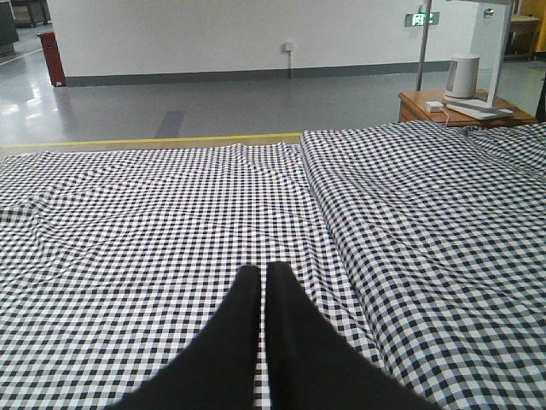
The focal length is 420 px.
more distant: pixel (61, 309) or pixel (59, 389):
pixel (61, 309)
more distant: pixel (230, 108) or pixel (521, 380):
pixel (230, 108)
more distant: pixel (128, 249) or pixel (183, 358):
pixel (128, 249)
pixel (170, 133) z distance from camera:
3142 mm
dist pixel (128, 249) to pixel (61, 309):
195 mm
